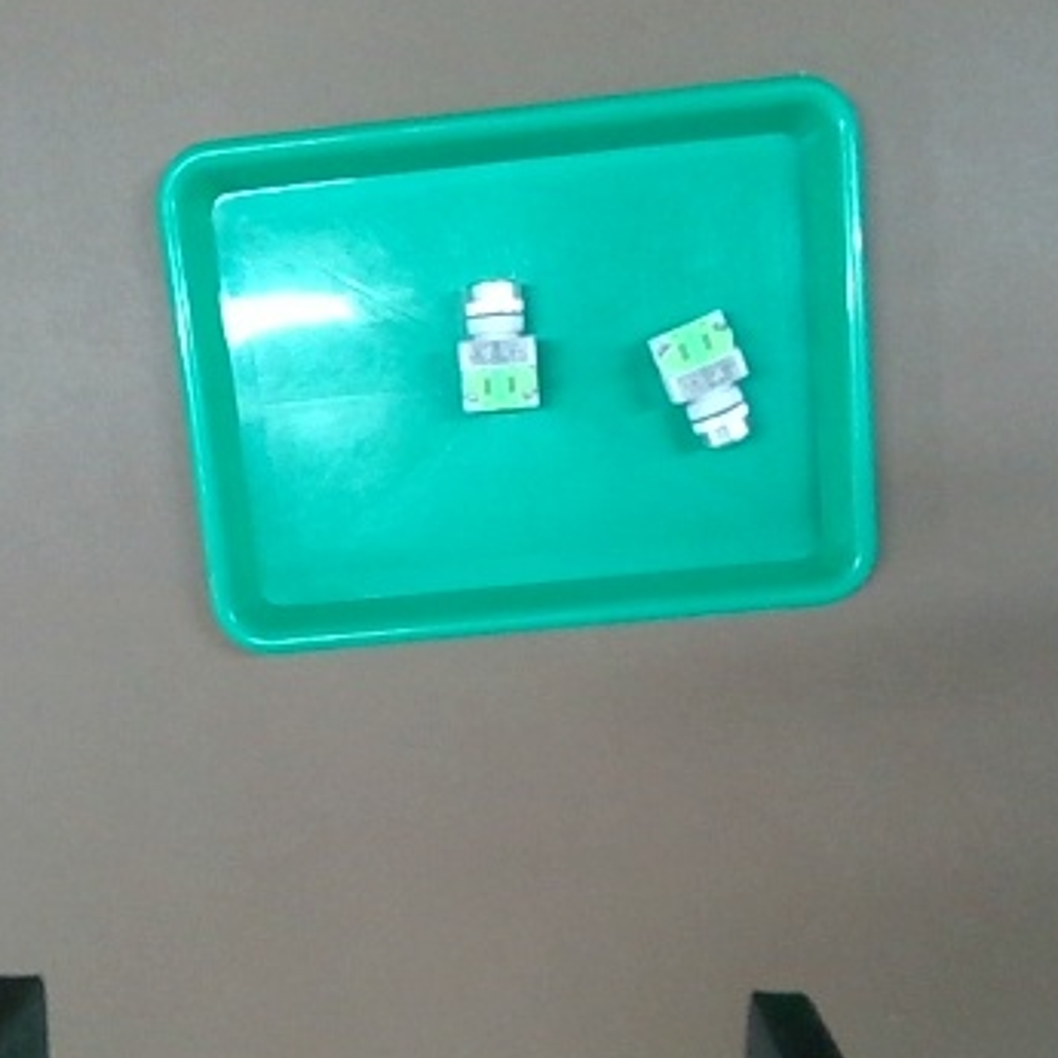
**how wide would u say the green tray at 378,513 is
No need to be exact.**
around 34 centimeters

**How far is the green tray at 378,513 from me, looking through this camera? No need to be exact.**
around 62 centimeters

